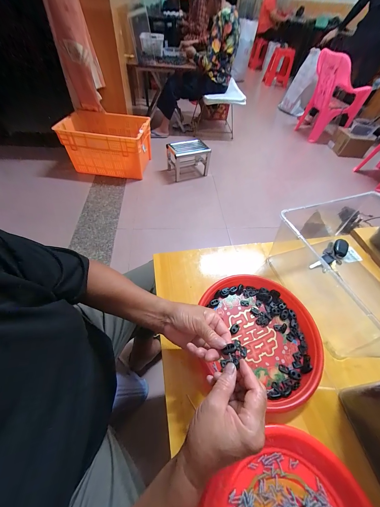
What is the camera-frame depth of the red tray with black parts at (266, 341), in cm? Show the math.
Edges: (227, 277), (307, 400)
Actual size across the line of sight: about 28.3 cm
Size in the image = sqrt((307 - 227)^2 + (400 - 277)^2) = 147 px
Focal length: about 190 px
Depth = focal length * actual size / size in the image = 190 * 28.3 / 147 = 36.6 cm
